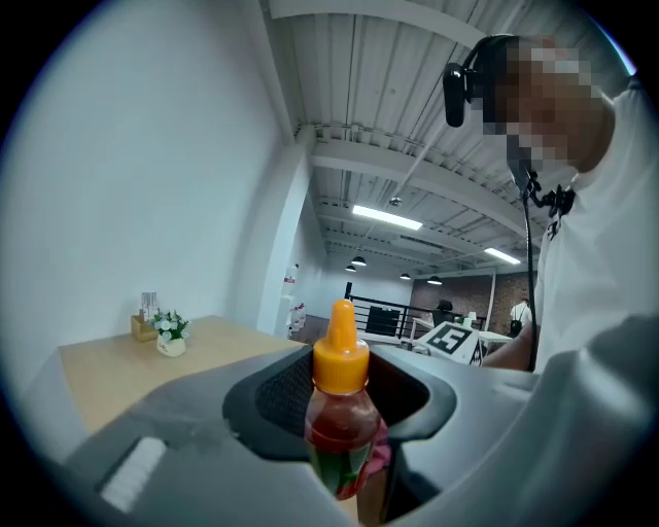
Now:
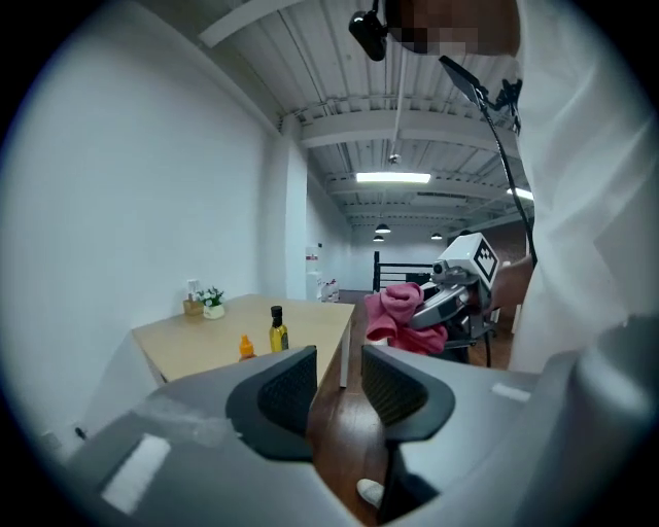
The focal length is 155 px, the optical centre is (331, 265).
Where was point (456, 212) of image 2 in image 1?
[429, 258]
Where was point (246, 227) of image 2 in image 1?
[229, 234]
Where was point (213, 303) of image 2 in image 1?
[173, 335]
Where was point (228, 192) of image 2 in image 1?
[220, 186]
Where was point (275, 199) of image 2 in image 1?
[269, 209]
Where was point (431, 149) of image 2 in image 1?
[426, 200]
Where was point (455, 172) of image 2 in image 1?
[440, 224]
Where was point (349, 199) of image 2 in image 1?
[333, 225]
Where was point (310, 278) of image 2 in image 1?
[284, 302]
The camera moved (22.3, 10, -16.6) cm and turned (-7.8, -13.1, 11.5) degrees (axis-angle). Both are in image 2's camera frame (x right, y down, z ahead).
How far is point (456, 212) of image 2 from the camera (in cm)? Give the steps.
In image 1: (429, 258)
Lens distortion: too large to triangulate
Depth by eye ≈ 372.2 cm
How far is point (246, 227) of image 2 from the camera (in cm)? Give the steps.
In image 1: (229, 234)
Lens distortion: too large to triangulate
Depth by eye ≈ 131.6 cm
